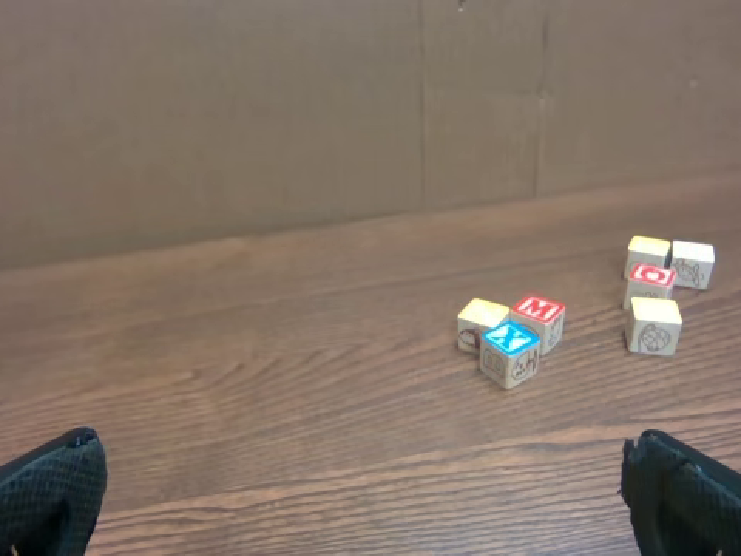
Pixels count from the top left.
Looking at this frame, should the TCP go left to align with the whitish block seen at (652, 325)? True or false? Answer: false
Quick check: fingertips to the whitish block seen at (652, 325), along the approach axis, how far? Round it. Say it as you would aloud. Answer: twenty-three centimetres
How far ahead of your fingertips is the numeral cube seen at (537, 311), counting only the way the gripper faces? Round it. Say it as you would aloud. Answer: twenty-five centimetres
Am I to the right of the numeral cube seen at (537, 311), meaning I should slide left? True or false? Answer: false
